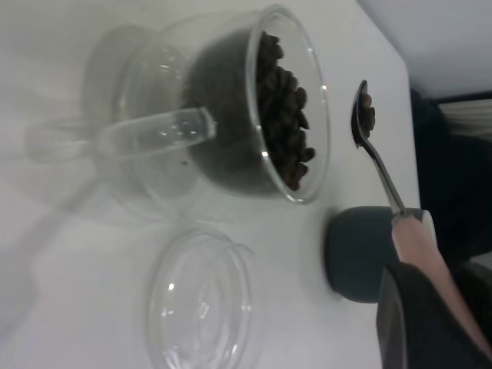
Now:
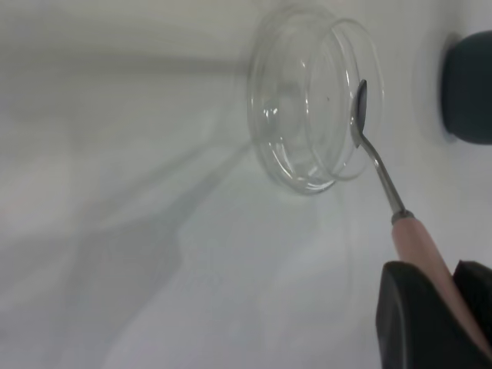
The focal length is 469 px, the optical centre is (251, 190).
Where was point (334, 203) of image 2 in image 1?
out of view
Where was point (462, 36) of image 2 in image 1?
[339, 209]
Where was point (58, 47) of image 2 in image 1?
out of view
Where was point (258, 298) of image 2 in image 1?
out of view
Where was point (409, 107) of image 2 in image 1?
[297, 278]
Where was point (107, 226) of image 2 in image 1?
out of view
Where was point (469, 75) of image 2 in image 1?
[345, 246]
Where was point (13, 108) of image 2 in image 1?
out of view
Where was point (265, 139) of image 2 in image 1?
[161, 348]
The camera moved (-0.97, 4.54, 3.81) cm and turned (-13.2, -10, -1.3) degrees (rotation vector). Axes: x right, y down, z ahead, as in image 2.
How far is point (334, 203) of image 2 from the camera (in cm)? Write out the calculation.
Same point in image 1: out of view, so can't triangulate
Estimated depth ≈ 27.0 cm
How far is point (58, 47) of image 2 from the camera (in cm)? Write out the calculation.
Same point in image 1: out of view, so can't triangulate
Estimated depth ≈ 14.0 cm
